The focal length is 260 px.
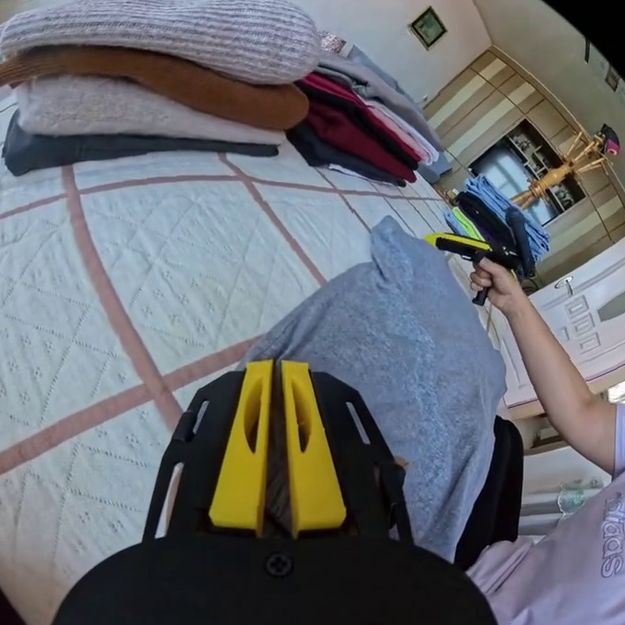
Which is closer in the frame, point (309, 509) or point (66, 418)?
point (309, 509)

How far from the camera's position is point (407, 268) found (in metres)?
0.39

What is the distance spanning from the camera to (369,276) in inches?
12.89

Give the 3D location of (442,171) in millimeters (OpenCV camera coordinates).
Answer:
(1927, -2102, 3334)

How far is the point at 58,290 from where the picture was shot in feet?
0.43

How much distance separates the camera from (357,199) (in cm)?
49.9

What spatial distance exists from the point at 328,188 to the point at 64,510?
1.743 ft

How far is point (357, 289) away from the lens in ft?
0.98

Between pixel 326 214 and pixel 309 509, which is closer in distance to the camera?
pixel 309 509

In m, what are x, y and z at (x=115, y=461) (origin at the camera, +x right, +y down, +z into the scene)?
(-0.115, 0.084, 0.104)

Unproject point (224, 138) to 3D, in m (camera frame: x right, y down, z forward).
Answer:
(-0.107, -0.247, 0.306)

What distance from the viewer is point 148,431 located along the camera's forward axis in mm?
125

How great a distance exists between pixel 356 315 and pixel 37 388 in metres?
0.29

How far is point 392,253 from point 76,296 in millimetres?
398

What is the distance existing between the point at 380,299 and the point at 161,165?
308 mm

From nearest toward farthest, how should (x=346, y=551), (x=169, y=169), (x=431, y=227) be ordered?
1. (x=346, y=551)
2. (x=169, y=169)
3. (x=431, y=227)

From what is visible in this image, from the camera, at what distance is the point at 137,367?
0.14 meters

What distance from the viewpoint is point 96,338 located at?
0.441 ft

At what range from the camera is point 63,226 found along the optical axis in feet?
0.51

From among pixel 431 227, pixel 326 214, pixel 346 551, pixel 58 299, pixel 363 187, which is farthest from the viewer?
pixel 431 227

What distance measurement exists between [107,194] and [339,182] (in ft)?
1.37

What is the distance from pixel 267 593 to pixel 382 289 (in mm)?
323

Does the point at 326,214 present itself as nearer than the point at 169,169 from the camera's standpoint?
No
